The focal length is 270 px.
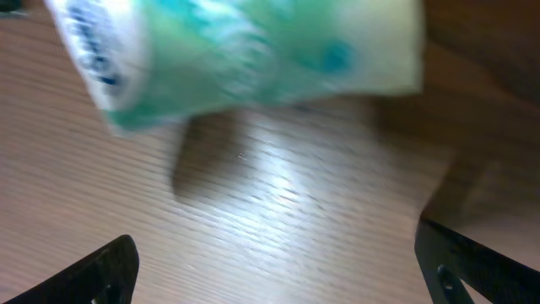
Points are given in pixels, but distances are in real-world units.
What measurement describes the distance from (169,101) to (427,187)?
0.082 metres

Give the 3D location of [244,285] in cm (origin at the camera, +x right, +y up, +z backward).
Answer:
(-1.1, -6.2, -12.6)

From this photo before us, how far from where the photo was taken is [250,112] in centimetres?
8.9

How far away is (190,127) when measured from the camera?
0.313 feet

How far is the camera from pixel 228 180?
102mm

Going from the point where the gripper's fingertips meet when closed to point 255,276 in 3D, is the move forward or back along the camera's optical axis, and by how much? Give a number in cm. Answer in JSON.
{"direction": "forward", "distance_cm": 2.7}

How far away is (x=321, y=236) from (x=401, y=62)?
0.075 metres

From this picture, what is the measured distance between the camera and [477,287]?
68 millimetres

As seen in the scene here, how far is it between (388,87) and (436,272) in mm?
67

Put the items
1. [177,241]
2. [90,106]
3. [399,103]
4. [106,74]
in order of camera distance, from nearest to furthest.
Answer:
[106,74], [399,103], [90,106], [177,241]

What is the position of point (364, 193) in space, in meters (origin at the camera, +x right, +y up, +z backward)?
(0.033, -0.015, -0.093)

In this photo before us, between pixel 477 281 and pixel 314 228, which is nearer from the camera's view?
pixel 477 281

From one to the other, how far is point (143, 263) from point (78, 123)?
0.073 metres

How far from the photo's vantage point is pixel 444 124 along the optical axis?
7.9 cm

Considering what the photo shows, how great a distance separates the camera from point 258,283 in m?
0.124

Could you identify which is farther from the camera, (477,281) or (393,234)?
(393,234)

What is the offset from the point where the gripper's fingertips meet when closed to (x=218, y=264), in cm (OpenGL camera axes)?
(-2.2, -1.7, -2.9)

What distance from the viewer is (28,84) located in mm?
102

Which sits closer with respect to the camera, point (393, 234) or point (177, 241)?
point (393, 234)

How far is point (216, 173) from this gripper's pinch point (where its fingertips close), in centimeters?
3.3

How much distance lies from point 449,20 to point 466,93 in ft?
0.066

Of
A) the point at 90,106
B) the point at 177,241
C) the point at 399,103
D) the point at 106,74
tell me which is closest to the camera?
the point at 106,74

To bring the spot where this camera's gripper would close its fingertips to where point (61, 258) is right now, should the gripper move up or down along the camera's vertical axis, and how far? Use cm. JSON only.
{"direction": "down", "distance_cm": 2.4}

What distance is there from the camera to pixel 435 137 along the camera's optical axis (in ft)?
0.265

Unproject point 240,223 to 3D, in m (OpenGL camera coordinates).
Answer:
(-0.011, -0.029, -0.110)

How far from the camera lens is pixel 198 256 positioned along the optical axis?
12.4 centimetres

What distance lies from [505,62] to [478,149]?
0.025 metres
